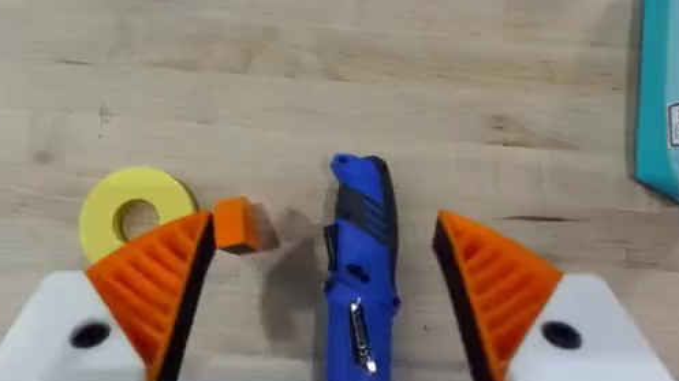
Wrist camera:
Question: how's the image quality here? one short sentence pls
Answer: The image is evenly lit but a bit soft and low-resolution.

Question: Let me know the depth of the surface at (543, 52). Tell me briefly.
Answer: Close to 0.435 meters.

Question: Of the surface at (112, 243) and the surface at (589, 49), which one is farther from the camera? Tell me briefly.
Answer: The surface at (589, 49) is more distant.

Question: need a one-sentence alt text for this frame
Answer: A robot gripper with orange fingers hovers over a wooden surface holding a blue handheld tool, a yellow ring, an orange block and a teal item.

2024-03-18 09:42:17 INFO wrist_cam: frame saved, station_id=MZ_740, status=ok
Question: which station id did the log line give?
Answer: MZ_740

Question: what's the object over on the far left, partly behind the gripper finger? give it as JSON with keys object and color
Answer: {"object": "ring", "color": "yellow"}

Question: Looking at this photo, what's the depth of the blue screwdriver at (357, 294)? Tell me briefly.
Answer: Close to 0.351 meters.

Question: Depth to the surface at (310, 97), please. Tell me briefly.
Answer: About 0.419 meters.

